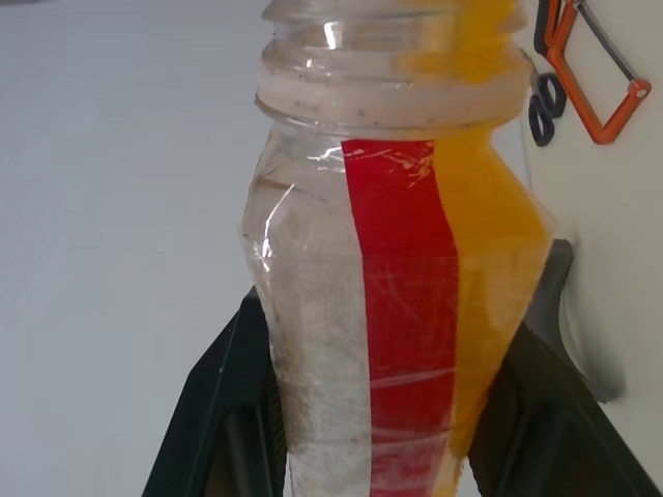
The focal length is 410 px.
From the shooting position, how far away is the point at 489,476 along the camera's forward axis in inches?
2.68

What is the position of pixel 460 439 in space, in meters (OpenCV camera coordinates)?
(0.022, 0.031, 0.067)

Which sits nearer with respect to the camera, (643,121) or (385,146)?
(385,146)

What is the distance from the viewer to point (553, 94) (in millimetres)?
466

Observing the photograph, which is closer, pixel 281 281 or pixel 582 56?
pixel 281 281

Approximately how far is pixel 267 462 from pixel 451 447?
3.0 cm

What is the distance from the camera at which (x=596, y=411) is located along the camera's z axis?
0.060 m

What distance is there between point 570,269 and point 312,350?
475 mm

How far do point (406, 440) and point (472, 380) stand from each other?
0.015 meters

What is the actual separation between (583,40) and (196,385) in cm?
50.0

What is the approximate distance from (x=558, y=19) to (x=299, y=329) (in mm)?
536

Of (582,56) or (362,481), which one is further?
(582,56)

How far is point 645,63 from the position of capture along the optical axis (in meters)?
0.325

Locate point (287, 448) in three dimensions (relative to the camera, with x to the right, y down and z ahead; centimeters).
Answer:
(-0.8, 3.6, 7.4)

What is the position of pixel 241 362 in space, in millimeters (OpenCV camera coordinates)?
(-14, 17, 63)

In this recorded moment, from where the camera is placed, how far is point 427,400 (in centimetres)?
6.2

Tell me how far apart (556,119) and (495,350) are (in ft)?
1.680

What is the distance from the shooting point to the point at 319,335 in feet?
0.201

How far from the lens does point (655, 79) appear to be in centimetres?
31.7

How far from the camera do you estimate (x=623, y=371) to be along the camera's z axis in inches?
14.33

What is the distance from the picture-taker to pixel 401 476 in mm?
71
